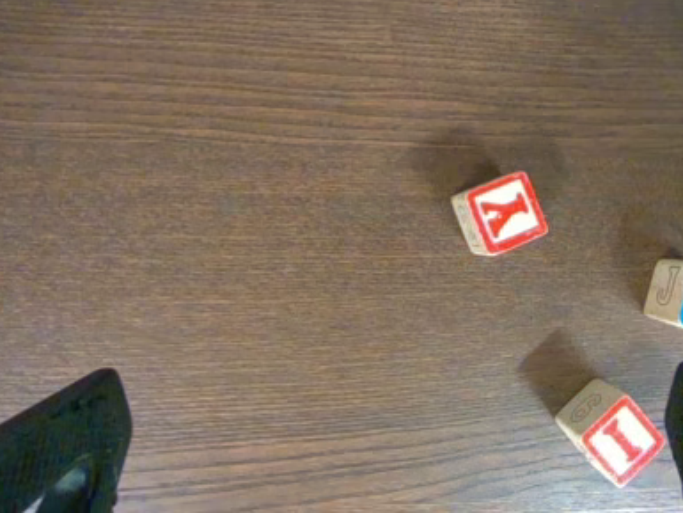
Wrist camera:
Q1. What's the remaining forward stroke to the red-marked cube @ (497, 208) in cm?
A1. about 15.3 cm

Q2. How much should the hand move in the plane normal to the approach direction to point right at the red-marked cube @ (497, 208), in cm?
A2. right: 4.1 cm, down: 4.4 cm

